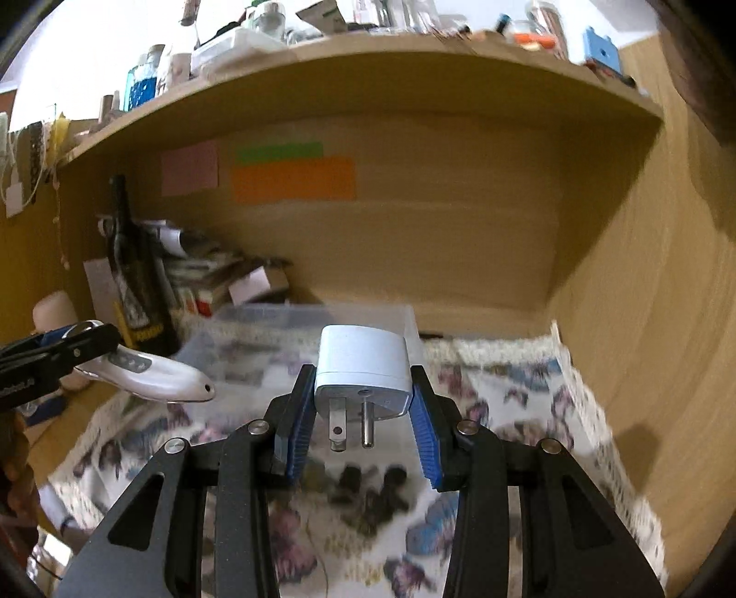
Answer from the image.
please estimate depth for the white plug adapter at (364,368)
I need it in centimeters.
That's 10.2 cm.
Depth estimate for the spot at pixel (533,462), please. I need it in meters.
Approximately 0.061 m.
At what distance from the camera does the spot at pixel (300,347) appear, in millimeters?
Its depth is about 395 mm.
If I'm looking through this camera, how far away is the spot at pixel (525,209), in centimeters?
I'd say 34.3 cm.
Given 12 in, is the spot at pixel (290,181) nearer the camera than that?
no
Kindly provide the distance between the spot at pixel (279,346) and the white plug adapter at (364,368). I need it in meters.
About 0.316 m, straight-line.
